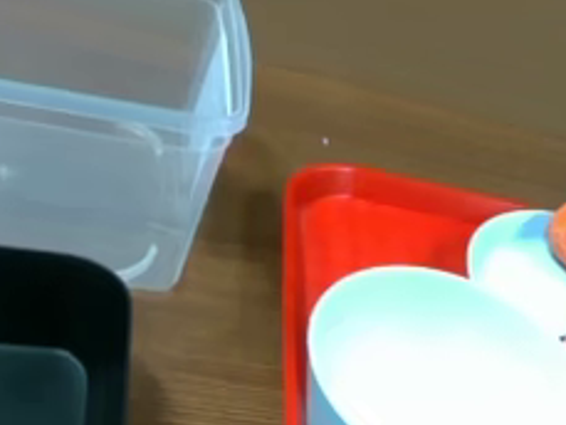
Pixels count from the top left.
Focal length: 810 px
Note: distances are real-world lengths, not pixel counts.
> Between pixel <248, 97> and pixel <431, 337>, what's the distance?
The vector from pixel <248, 97> to pixel <431, 337> has a length of 13.4 centimeters.
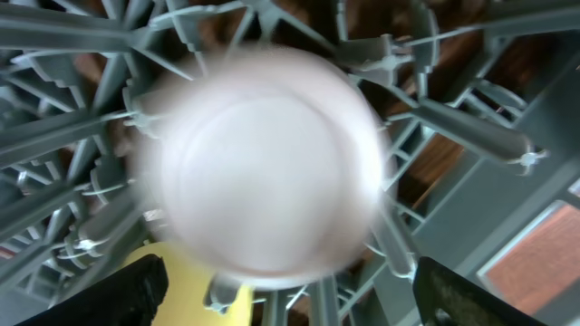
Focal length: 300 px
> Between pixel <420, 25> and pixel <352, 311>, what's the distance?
The vector from pixel <420, 25> to pixel <352, 311> has a length of 18.4 centimeters.
